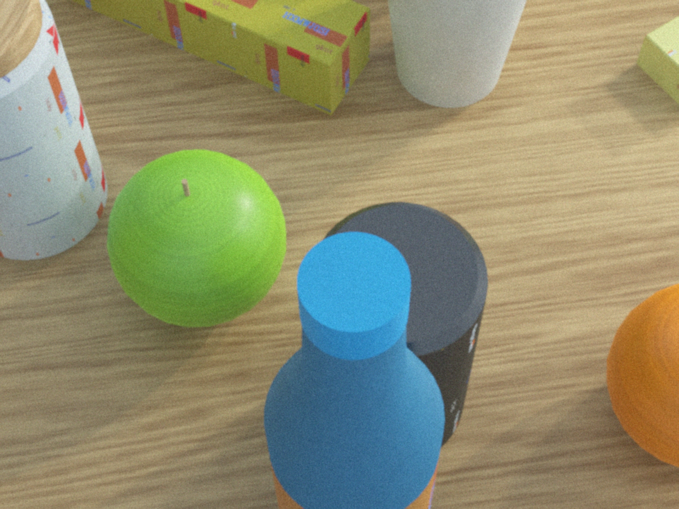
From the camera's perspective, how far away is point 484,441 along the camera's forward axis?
530mm

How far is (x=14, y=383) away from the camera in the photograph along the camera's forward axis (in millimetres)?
547

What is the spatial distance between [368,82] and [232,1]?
0.277ft

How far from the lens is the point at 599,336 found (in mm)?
556

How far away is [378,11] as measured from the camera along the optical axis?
2.155ft

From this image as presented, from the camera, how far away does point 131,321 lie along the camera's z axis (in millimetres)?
563

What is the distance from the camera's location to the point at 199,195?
50.8 centimetres

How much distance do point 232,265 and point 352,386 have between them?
0.185 metres

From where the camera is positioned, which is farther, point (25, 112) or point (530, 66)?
point (530, 66)

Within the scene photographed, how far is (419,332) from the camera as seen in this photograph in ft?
1.386

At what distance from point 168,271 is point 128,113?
0.492ft

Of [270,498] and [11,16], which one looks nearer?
[11,16]

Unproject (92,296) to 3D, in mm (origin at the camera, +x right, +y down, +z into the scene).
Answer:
(-120, 20, 569)

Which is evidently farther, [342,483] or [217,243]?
[217,243]

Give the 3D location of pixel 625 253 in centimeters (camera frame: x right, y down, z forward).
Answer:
(14.1, -0.1, 57.8)

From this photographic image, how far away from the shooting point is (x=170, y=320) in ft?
1.732

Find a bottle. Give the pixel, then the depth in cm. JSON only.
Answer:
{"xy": [354, 388], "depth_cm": 33.3}

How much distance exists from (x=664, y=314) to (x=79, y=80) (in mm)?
334
